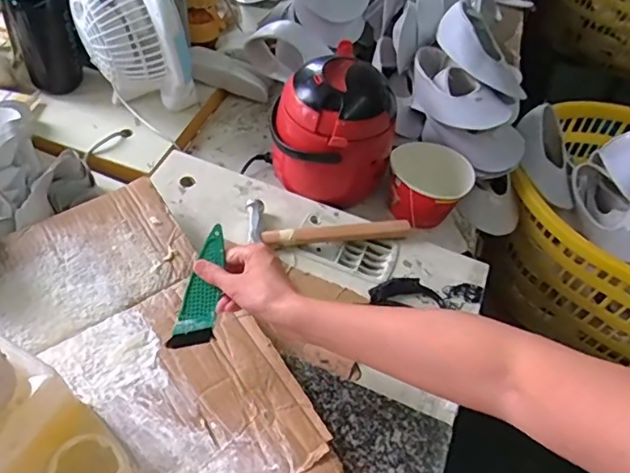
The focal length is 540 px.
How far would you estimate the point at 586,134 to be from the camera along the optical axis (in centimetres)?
116.0

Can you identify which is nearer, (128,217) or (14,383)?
(14,383)

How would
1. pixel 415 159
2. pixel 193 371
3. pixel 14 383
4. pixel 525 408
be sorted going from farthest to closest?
pixel 415 159 > pixel 193 371 > pixel 14 383 > pixel 525 408

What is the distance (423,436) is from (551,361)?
279mm

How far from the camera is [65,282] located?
0.670 m

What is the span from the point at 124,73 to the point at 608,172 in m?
0.824

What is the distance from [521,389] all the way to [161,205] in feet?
1.745

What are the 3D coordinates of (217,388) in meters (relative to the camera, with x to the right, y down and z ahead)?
(-0.112, 0.174, 0.614)

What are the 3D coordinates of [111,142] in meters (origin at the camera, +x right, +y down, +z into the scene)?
(-0.347, -0.160, 0.899)

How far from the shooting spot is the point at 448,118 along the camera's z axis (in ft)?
2.904

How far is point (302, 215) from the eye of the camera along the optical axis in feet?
2.713

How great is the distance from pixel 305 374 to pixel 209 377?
0.378 feet

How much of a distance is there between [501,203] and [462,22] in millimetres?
304

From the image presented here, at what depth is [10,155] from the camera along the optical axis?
0.753m

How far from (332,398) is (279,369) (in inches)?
2.81

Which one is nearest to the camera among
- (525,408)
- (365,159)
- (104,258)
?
(525,408)

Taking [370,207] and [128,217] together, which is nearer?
[128,217]

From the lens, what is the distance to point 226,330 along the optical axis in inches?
26.00

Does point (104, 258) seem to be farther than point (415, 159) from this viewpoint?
No

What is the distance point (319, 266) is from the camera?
778mm

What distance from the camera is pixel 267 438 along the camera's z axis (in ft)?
1.925

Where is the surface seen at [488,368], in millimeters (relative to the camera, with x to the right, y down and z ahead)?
(130, 99, 416)

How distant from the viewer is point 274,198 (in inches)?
33.32
